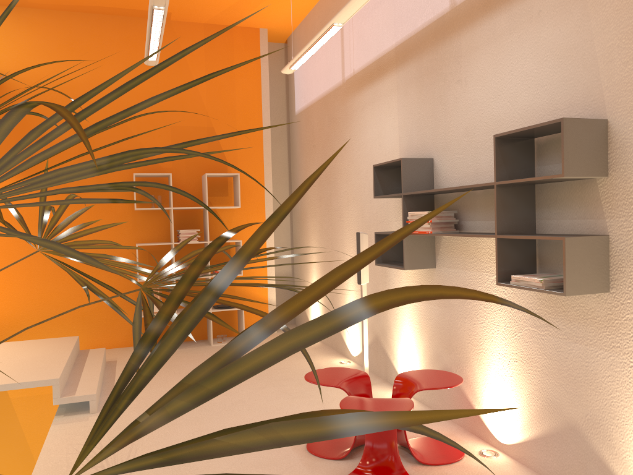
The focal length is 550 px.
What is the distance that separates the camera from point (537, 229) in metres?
2.95

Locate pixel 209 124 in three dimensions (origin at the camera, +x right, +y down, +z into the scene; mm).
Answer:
(-1302, -1385, 6692)

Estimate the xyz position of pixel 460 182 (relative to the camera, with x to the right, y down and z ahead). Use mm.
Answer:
(948, -365, 3614)

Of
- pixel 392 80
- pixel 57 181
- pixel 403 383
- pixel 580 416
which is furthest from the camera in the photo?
pixel 392 80

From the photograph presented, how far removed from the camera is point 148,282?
4.98 ft

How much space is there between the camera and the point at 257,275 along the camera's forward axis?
6.92 meters

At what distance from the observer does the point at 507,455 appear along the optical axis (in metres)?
3.25

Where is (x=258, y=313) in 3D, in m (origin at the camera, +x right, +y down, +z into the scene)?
(-0.13, 0.18, 1.28)

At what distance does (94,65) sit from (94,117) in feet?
1.96

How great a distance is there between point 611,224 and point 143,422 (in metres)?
2.41

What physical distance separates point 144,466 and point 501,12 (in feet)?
10.6

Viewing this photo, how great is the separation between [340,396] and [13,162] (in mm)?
3867

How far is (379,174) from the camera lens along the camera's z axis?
4303 millimetres

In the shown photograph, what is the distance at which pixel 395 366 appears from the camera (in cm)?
461

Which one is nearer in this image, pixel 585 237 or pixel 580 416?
pixel 585 237

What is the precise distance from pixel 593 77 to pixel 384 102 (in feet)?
7.32

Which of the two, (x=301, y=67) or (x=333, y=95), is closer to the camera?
(x=333, y=95)

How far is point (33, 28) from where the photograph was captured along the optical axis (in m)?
6.05

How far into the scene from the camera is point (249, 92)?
6.84m

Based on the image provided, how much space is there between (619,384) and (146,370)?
7.94 feet

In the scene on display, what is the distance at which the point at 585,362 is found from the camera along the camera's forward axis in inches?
105

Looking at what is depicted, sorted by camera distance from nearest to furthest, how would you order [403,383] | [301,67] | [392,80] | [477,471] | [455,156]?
[477,471] < [403,383] < [455,156] < [392,80] < [301,67]

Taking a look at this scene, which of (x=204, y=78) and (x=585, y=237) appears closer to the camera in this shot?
(x=204, y=78)
